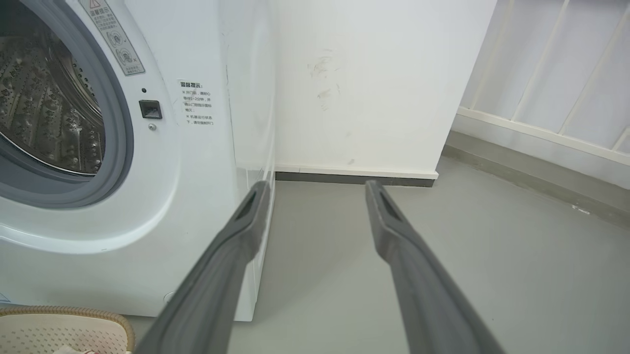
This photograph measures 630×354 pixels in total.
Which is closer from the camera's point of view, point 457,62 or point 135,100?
point 135,100

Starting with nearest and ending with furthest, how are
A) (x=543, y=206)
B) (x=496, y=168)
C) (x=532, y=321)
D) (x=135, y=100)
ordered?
(x=135, y=100) < (x=532, y=321) < (x=543, y=206) < (x=496, y=168)

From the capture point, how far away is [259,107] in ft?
1.59

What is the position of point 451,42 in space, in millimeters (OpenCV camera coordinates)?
(442, -429, 775)

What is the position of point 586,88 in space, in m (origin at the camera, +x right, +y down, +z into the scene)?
(1.237, -0.391, 1.039)

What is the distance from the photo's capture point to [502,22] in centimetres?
115.0

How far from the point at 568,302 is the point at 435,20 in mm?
891

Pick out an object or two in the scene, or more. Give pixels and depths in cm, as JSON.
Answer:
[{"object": "dark skirting", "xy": [354, 177], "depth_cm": 103.4}]

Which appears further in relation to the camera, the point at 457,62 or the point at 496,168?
the point at 496,168

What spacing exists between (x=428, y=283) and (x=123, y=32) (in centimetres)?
34.6

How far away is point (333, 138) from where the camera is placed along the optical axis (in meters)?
0.95

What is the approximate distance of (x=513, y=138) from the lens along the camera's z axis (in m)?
1.32

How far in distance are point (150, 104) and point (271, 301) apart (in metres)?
0.51

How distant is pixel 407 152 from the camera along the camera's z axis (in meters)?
0.97

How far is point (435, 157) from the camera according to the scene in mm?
984

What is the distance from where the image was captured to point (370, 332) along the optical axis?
542 millimetres

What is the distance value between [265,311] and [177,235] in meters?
0.32

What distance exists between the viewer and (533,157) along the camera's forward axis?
50.45 inches
